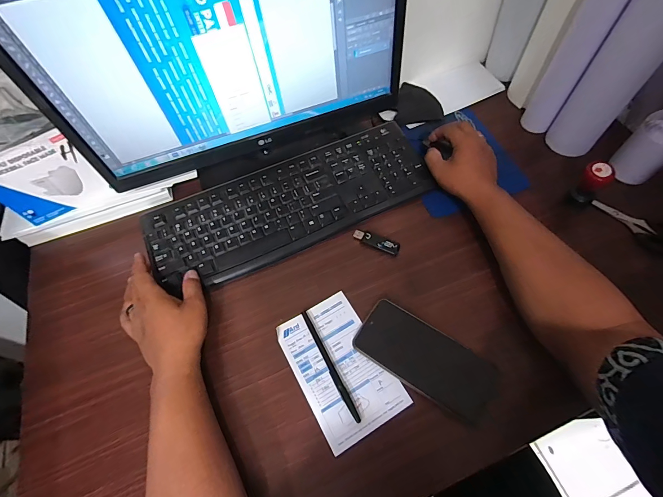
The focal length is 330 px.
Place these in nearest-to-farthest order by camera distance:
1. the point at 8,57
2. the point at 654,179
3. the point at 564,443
the point at 8,57, the point at 654,179, the point at 564,443

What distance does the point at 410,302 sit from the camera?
1.512ft

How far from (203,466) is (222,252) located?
261mm

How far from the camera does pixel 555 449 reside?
99.4cm

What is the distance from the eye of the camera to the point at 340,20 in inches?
15.82

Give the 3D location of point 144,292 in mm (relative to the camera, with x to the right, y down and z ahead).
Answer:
(-224, 53, 407)

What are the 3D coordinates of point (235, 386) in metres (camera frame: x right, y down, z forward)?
(-0.119, 0.171, 0.418)

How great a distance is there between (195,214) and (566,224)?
612 mm

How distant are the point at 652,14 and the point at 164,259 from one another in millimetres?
693

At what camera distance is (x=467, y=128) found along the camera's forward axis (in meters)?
0.503

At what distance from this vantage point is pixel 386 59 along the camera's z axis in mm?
466

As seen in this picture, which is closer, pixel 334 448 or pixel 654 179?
pixel 334 448

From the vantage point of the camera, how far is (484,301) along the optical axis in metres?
0.442

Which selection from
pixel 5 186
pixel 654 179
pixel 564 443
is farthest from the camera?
pixel 564 443

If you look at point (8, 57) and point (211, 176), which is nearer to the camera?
point (8, 57)

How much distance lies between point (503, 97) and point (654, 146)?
257 mm

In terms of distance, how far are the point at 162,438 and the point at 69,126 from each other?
357mm

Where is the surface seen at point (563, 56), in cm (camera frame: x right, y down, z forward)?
(35.4, -29.3, 50.0)

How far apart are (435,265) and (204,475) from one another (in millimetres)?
360

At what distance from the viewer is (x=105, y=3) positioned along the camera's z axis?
317mm

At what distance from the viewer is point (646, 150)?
0.479m

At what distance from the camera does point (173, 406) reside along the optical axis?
1.143ft

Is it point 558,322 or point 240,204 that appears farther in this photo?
point 240,204
